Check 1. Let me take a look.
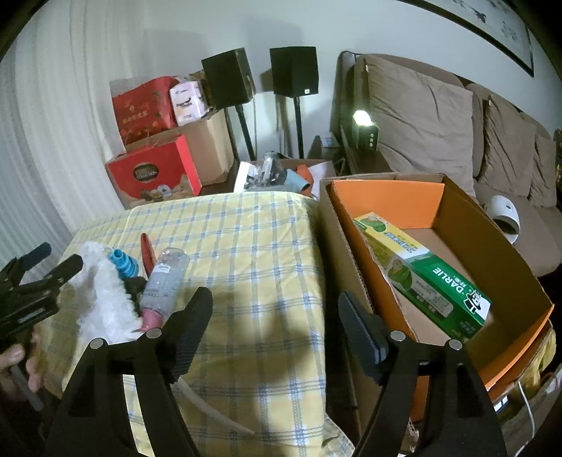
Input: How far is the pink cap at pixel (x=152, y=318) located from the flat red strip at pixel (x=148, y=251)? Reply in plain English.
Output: It's about 13 centimetres.
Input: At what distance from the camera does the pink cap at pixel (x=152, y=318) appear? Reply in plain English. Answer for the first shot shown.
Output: Somewhere near 20 centimetres.
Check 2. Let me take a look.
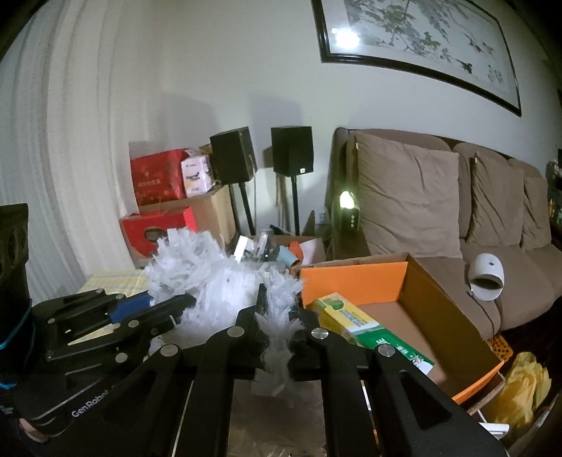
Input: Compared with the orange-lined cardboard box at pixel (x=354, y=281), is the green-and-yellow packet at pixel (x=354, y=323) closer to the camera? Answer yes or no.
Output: Yes.
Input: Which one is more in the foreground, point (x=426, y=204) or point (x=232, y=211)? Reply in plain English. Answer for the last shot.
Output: Looks like point (x=426, y=204).
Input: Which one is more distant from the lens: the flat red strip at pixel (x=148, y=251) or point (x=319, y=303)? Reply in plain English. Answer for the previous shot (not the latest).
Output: My answer is the flat red strip at pixel (x=148, y=251).
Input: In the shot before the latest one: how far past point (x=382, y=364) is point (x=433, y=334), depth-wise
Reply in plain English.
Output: My estimate is 12 centimetres.
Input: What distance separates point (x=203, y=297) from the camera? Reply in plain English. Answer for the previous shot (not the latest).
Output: 10 centimetres.
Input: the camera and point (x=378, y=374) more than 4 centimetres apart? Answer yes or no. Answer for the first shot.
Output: Yes.
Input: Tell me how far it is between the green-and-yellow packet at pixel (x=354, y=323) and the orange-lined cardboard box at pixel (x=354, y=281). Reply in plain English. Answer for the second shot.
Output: 11 centimetres or so.
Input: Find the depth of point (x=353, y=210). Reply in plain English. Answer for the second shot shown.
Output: It's 61 centimetres away.
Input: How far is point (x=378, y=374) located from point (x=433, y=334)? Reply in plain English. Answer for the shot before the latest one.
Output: They're about 21 centimetres apart.
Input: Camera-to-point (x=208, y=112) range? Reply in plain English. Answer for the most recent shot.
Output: 102 centimetres or so.
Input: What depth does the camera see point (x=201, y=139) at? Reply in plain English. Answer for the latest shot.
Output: 109 centimetres or so.
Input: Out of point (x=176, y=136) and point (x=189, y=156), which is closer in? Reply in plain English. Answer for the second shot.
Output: I'd say point (x=189, y=156).
